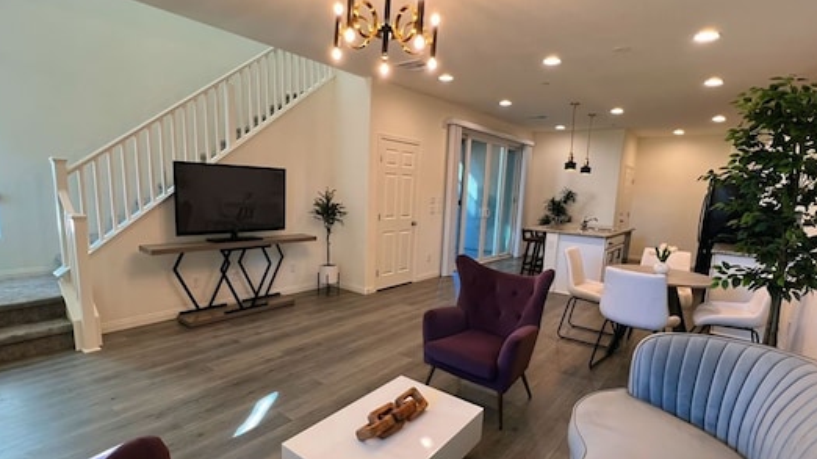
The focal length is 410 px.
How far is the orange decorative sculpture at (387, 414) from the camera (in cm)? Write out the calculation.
Opposite edges: (357, 438), (425, 397)
Real size: about 38.0 cm
Size in pixels = sqrt((425 - 357)^2 + (438 - 397)^2) = 79 px
Distance = focal length * real size / size in pixels = 410 * 38.0 / 79 = 197.2 cm
